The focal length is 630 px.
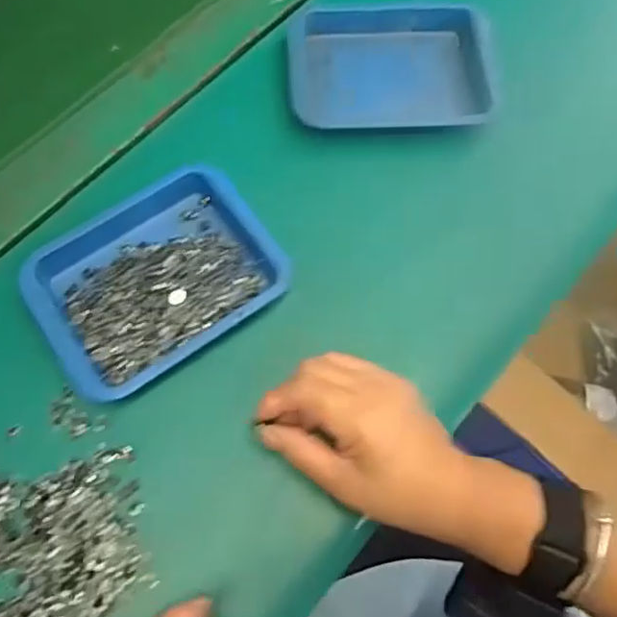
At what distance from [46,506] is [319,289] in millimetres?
282

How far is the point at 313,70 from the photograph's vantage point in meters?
0.501

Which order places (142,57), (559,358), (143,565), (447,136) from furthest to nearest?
(559,358) > (447,136) > (142,57) > (143,565)

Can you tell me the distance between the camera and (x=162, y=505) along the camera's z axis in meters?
0.378

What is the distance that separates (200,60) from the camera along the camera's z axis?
19.57 inches

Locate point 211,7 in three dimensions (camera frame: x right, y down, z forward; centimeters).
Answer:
(-7.9, -24.7, 50.1)

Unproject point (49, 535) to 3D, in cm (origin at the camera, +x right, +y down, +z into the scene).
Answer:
(-15.1, 13.2, 35.9)

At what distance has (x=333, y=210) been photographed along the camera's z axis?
0.542 meters

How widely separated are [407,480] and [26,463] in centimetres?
22.5

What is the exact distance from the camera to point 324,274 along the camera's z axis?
55.0 centimetres

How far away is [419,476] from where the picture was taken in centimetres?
34.8

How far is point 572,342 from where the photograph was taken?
4.089 ft

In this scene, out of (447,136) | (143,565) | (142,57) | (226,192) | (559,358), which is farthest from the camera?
(559,358)

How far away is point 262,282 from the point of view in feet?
1.404

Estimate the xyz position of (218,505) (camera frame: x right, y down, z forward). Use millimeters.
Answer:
(-56, 120, 386)

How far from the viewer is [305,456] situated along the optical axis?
0.361 m

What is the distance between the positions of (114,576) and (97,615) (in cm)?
2.1

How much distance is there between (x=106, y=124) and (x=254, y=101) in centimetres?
11.8

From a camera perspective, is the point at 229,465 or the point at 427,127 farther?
the point at 427,127

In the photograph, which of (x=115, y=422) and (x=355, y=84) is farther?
(x=355, y=84)

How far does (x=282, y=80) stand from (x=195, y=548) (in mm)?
350

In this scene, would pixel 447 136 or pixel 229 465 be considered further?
pixel 447 136

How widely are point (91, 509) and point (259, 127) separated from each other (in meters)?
0.312
